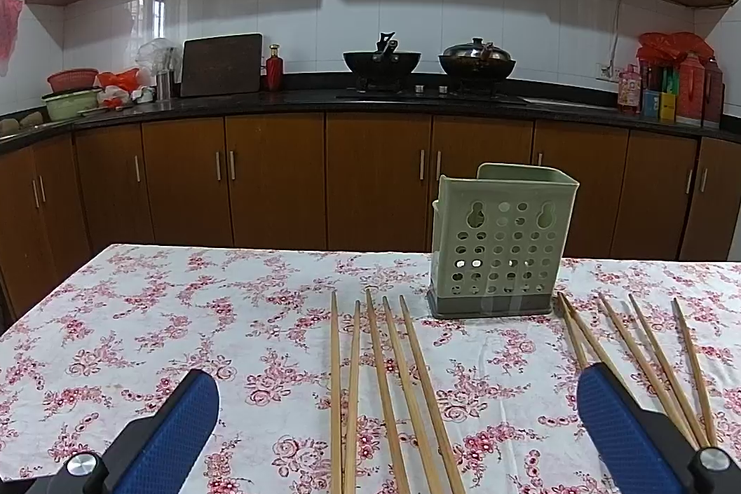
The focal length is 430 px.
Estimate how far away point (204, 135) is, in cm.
143.0
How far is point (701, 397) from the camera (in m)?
0.286
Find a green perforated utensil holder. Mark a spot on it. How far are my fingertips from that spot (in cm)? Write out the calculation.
Where the fingertips would meet: at (397, 359), depth: about 13.1 cm
Green perforated utensil holder: at (498, 235), depth: about 38.7 cm
Ahead = object depth - fingertip depth = 38.7 - 13.1 = 25.6 cm
Right of the fingertips: about 9.1 cm
Down from the fingertips: about -4.5 cm
Straight-line distance = sqrt(ahead^2 + right^2 + down^2) = sqrt(25.6^2 + 9.1^2 + (-4.5)^2) = 27.5 cm
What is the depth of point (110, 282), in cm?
43.1
